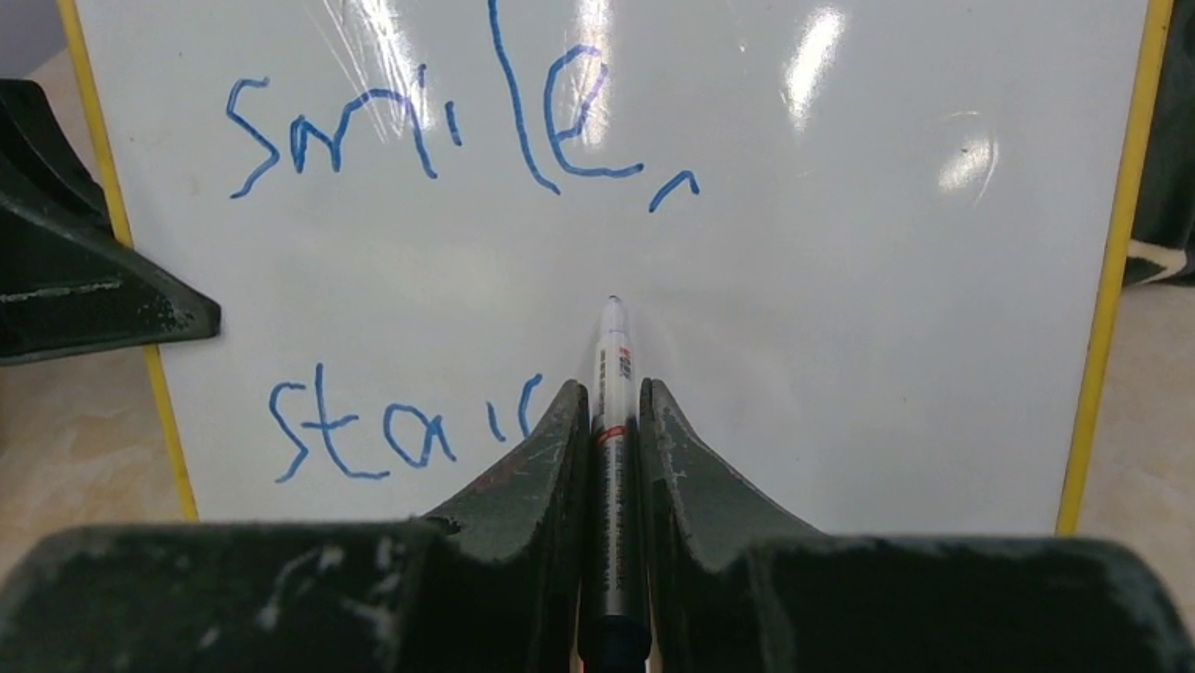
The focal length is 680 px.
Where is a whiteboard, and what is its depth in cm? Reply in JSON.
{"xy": [470, 124], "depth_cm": 22.8}
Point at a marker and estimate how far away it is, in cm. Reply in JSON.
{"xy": [612, 614], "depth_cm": 8.6}
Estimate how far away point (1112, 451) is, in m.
0.316
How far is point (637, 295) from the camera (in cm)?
23.8
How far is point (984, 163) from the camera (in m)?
0.210
